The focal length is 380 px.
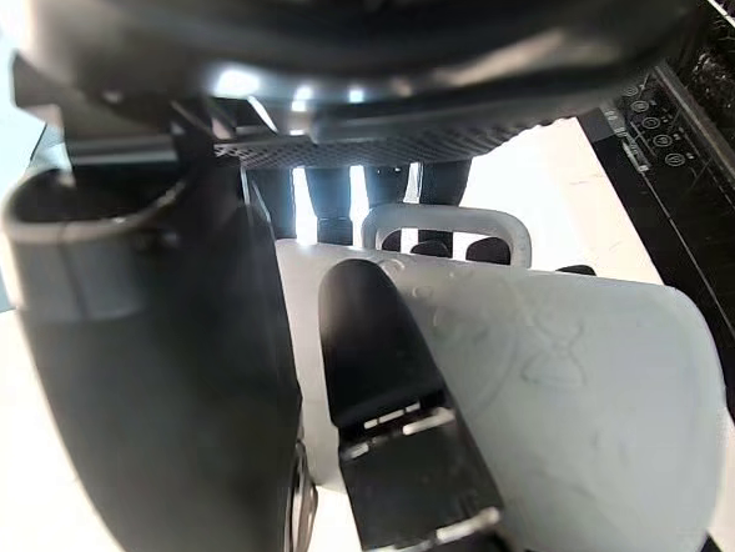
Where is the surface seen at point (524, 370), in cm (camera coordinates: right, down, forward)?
(3.2, 1.9, 7.8)

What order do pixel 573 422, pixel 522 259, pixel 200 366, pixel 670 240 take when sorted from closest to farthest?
1. pixel 200 366
2. pixel 573 422
3. pixel 522 259
4. pixel 670 240

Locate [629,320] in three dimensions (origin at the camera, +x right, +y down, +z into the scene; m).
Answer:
(0.055, 0.009, 0.080)

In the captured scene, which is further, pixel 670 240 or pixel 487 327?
pixel 670 240

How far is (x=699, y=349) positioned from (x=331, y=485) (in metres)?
0.078

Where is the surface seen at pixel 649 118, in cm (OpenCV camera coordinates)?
(27.7, -15.5, 36.9)

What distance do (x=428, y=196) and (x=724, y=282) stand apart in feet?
1.021

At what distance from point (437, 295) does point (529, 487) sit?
42 millimetres

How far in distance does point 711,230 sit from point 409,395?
0.380 meters

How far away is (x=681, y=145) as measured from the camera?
0.350 metres

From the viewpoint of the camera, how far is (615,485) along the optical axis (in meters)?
0.067

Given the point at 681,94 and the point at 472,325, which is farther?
the point at 681,94

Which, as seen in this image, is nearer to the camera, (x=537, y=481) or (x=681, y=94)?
(x=537, y=481)

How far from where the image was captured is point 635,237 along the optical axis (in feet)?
0.922

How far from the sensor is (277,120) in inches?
2.21

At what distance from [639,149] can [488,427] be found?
1.284 ft

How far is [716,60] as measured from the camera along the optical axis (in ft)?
1.290

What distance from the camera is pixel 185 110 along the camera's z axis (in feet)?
0.161

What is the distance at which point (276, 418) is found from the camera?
2.45 inches

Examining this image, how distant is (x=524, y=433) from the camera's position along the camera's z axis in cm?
7.2

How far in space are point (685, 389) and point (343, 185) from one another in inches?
3.93

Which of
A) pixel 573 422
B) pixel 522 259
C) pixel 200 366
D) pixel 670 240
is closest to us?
pixel 200 366

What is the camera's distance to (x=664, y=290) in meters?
0.083
